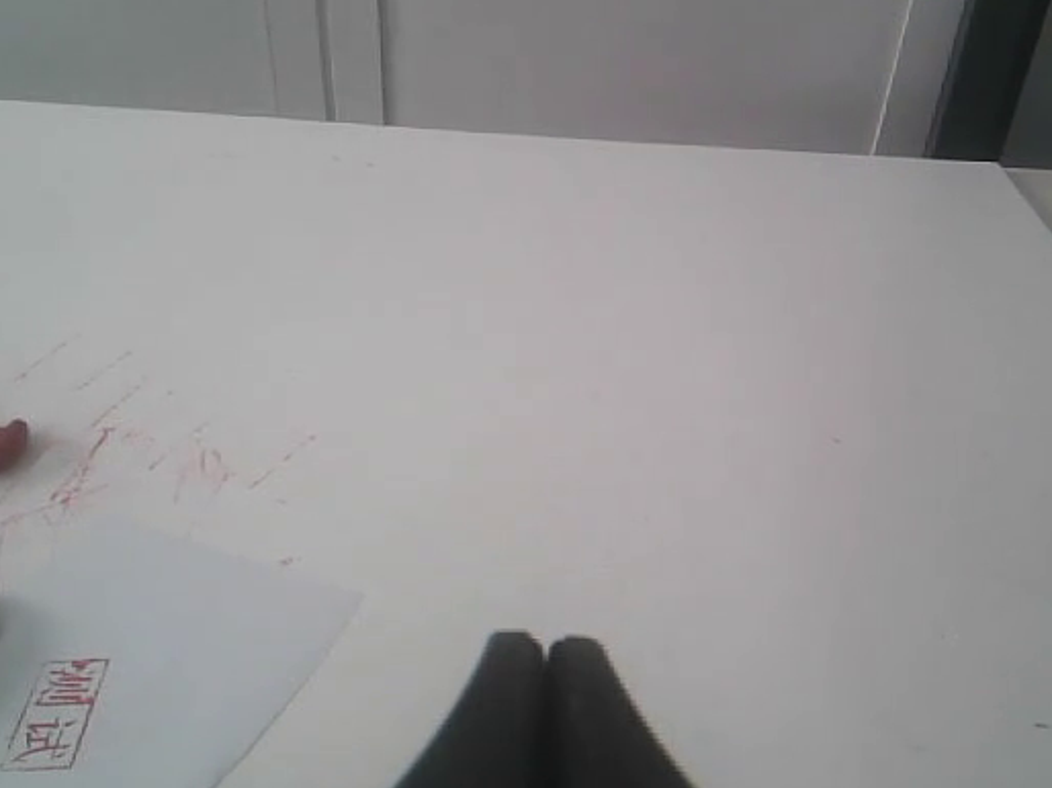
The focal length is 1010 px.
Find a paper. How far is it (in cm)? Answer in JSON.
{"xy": [142, 664], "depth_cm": 31.5}
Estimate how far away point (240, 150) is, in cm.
64.3
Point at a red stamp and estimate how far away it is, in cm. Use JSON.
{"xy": [46, 737], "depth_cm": 29.4}
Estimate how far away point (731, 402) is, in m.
0.435
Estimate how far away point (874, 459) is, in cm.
40.4
